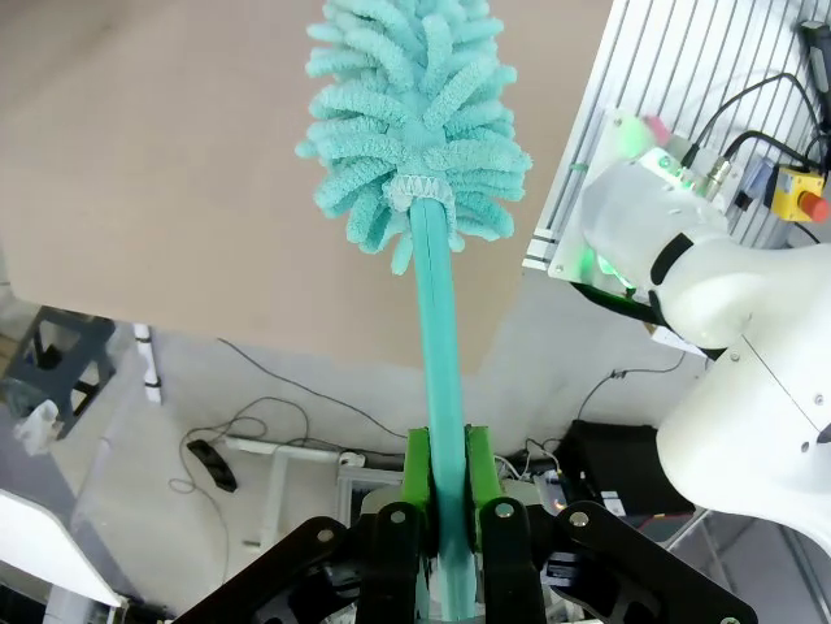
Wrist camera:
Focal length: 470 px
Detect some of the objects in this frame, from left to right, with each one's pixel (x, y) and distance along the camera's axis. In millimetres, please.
dark gray plastic stool: [34, 375]; 1201 mm
black box: [618, 468]; 1697 mm

